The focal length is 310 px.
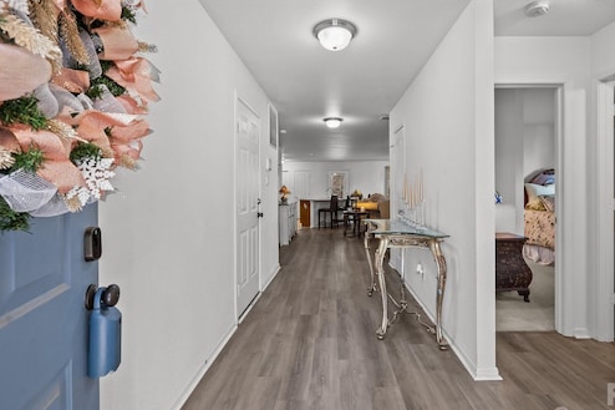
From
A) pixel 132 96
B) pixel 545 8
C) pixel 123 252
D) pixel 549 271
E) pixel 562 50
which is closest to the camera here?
pixel 132 96

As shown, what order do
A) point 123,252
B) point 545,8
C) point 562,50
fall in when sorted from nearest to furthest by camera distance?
1. point 123,252
2. point 545,8
3. point 562,50

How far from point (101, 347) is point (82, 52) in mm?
728

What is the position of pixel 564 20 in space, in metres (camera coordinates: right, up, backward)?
(1.95, 1.40, -2.10)

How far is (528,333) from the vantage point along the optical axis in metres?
2.57

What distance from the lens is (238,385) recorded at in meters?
2.05

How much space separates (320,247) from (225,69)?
488cm

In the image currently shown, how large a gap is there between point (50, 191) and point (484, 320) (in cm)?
226

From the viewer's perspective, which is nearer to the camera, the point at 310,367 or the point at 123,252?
the point at 123,252

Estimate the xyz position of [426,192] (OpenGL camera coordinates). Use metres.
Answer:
(1.22, 0.13, -3.04)

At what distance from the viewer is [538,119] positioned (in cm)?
497

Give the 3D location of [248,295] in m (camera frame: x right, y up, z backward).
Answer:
(-0.58, -0.92, -3.31)

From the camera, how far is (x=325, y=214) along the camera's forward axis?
10.9 metres

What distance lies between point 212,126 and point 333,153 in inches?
311

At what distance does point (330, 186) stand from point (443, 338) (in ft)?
31.5

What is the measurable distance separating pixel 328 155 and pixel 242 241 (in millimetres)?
7571

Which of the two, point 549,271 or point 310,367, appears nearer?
point 310,367

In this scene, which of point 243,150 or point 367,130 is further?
point 367,130

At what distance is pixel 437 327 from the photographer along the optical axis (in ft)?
7.95

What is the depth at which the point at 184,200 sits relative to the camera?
191 cm

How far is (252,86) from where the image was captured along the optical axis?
337cm

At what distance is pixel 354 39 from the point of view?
2.53 m

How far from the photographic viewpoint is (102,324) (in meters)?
0.90
